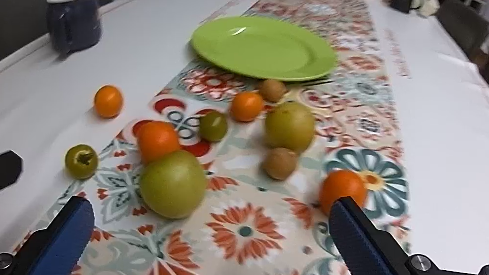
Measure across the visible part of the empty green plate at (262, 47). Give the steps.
Actual span ≈ 22.0 cm
Opposite edges: (191, 35), (337, 61)
Span in the image = √((337 - 191)² + (61 - 35)²) = 148 px
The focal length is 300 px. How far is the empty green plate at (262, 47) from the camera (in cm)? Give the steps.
Depth = focal length · actual span / span in the image = 300 · 22.0 / 148 = 44.6 cm
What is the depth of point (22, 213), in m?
0.201
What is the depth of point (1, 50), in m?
0.434
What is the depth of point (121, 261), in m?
0.183
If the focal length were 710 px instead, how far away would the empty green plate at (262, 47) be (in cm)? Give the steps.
Depth = focal length · actual span / span in the image = 710 · 22.0 / 148 = 105.5 cm
